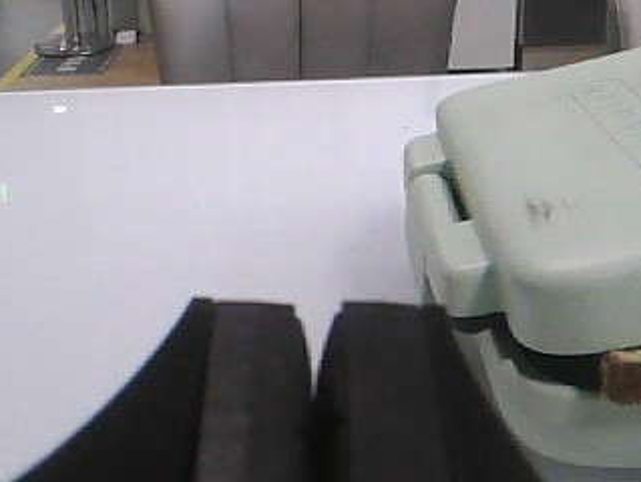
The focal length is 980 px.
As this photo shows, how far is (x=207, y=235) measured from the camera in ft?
2.06

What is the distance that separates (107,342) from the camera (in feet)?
1.70

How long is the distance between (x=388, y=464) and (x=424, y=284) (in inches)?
14.76

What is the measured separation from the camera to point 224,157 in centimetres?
75.0

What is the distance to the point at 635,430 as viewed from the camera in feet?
1.20

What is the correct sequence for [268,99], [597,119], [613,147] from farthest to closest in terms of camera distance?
[268,99]
[597,119]
[613,147]

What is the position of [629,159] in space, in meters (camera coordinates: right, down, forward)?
(0.129, -0.034, 0.411)

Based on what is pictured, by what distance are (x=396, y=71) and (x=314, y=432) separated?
1.50 meters

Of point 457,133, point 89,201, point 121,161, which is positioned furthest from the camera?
point 121,161

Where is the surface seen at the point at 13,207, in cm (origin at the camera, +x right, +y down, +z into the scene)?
(-21.1, -2.3, 67.8)

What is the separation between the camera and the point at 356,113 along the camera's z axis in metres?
0.83

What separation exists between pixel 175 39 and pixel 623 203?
4.064ft

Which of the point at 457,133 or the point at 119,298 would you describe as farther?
the point at 119,298

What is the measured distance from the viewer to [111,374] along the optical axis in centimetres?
49.1

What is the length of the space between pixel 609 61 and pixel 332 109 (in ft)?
1.13

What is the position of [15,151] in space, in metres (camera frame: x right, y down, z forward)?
(-0.242, -0.071, 0.778)

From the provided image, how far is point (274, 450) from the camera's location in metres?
0.09

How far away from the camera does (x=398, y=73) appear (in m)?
1.57

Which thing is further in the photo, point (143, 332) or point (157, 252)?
point (157, 252)

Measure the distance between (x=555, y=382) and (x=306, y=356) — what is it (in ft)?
0.91

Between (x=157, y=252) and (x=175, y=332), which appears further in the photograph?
(x=157, y=252)

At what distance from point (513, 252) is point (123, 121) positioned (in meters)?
0.53

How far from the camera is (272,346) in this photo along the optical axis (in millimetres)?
107
